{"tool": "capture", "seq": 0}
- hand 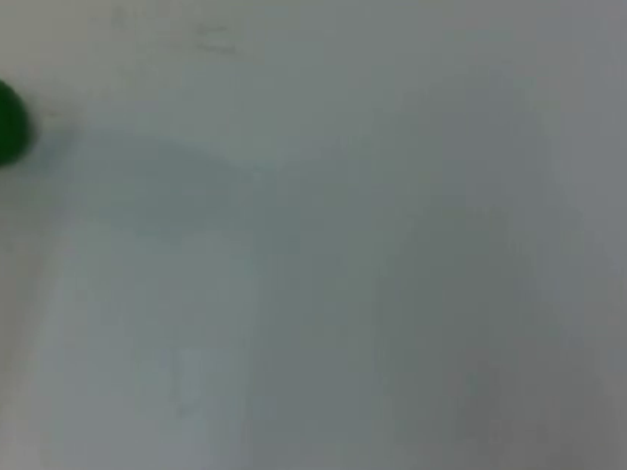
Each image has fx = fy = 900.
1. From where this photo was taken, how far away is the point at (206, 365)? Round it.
about 16 inches
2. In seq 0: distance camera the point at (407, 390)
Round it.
about 16 inches
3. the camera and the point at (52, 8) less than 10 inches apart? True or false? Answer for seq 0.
false
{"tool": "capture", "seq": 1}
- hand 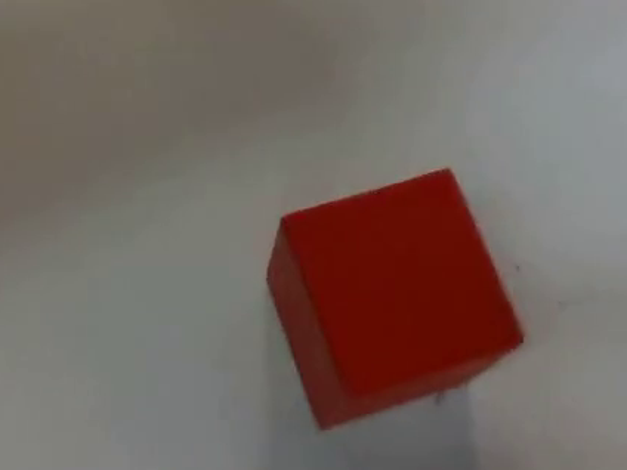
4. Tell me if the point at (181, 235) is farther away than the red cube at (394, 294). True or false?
true
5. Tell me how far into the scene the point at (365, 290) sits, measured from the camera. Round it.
about 8 inches
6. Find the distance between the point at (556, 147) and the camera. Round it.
about 12 inches
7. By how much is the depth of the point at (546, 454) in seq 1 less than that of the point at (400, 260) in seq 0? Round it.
6 inches
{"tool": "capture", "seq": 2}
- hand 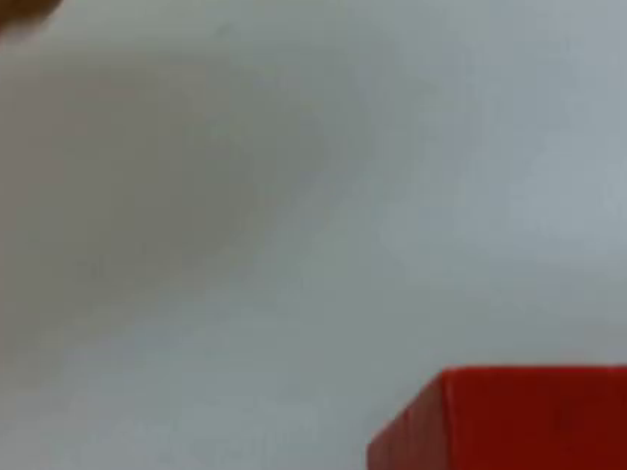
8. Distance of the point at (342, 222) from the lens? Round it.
about 10 inches
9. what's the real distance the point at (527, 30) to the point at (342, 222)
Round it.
about 3 inches
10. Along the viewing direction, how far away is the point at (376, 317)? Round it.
about 9 inches
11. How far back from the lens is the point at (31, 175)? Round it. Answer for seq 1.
about 11 inches
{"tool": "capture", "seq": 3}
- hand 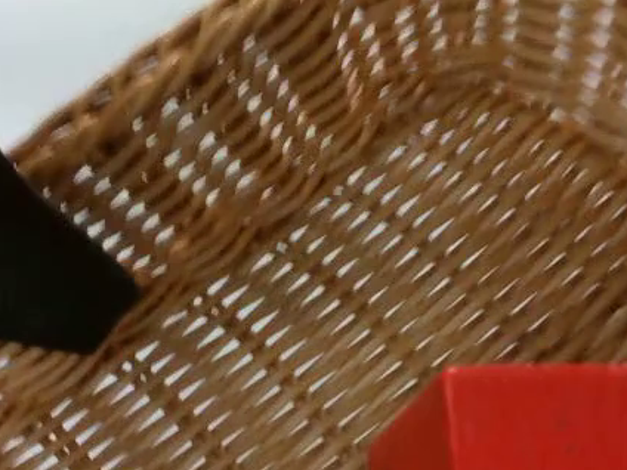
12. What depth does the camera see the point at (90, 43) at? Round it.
about 15 inches
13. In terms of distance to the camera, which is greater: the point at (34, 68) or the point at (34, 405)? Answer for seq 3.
the point at (34, 68)
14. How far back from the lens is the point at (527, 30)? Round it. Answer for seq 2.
about 11 inches
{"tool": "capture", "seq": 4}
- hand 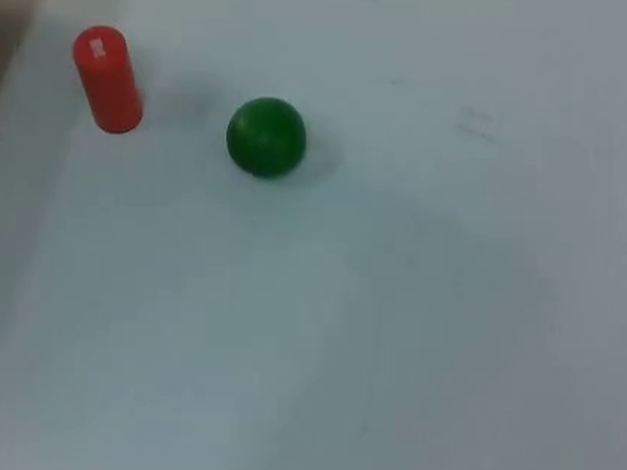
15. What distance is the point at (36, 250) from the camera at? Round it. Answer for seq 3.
about 7 inches
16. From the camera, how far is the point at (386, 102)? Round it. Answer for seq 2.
about 10 inches
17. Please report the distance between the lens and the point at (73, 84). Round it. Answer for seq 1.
about 11 inches
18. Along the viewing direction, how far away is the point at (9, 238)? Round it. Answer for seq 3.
about 7 inches
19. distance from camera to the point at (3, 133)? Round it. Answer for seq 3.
about 15 inches
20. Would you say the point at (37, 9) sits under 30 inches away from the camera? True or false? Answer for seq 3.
true
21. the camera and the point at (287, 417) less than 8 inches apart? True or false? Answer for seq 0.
false
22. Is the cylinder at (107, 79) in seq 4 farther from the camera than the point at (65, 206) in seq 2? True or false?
true
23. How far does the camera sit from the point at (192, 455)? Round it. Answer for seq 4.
about 18 inches
